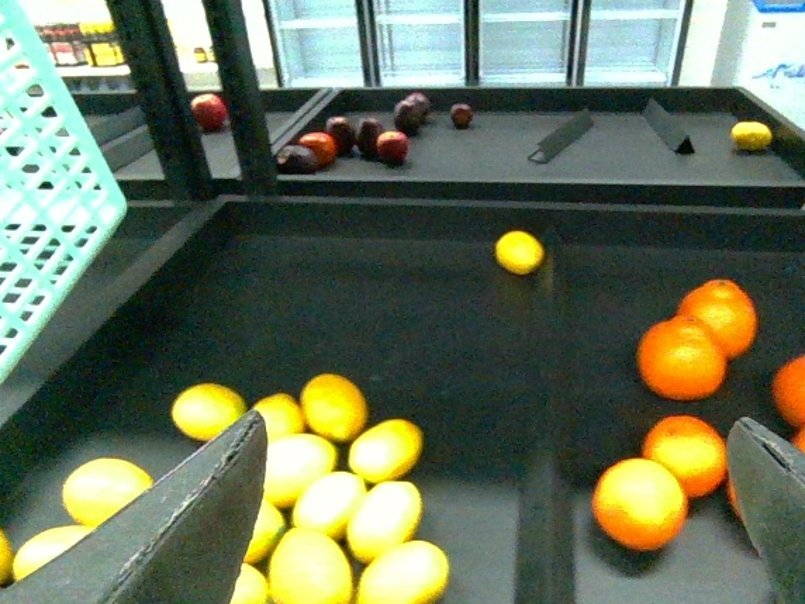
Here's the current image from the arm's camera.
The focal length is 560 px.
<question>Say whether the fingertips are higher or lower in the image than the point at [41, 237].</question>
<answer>lower</answer>
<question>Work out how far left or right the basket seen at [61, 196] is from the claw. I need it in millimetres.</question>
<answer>289 left</answer>
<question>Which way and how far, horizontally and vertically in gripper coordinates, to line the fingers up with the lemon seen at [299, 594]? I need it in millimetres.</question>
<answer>125 left; 333 down</answer>
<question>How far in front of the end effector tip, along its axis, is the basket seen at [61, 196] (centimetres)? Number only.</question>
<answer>31.0</answer>
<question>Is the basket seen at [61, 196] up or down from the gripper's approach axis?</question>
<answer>down</answer>
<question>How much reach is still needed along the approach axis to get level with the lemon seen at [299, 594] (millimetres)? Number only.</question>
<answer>184</answer>
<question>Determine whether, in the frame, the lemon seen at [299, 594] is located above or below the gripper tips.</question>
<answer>below</answer>
